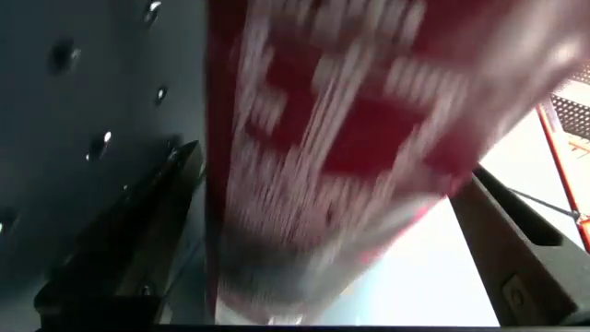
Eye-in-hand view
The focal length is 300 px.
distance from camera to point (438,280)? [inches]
7.7 inches
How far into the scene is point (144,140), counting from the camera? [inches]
3.5 inches
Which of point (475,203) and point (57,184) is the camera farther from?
Point (475,203)
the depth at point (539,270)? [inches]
2.9 inches
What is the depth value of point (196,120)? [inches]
4.4 inches
